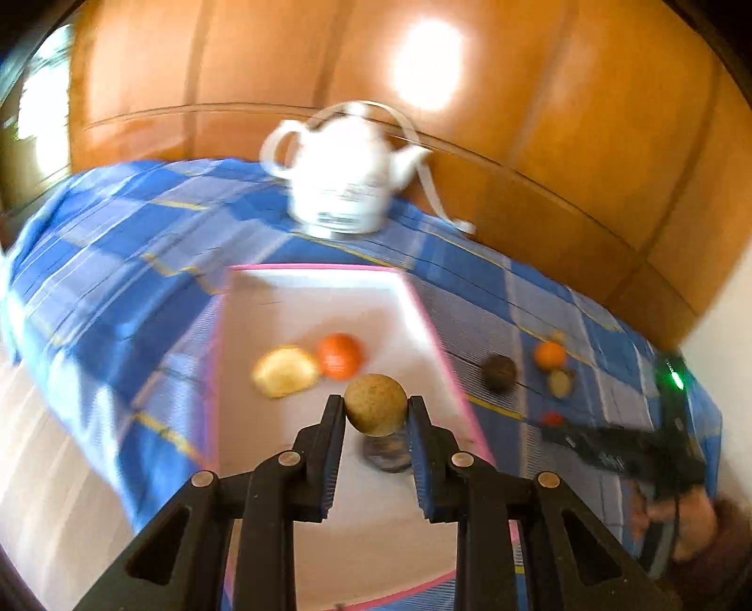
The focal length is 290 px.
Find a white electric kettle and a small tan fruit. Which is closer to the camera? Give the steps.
White electric kettle: pixel (346, 172), depth ~ 33.7 cm
Small tan fruit: pixel (374, 397), depth ~ 11.2 cm
Depths: 11.2 < 33.7
Closer to the camera: small tan fruit
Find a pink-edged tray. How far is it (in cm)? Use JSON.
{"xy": [374, 552], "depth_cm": 15.2}
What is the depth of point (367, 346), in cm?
27.7
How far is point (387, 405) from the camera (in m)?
0.111
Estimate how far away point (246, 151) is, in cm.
53.7
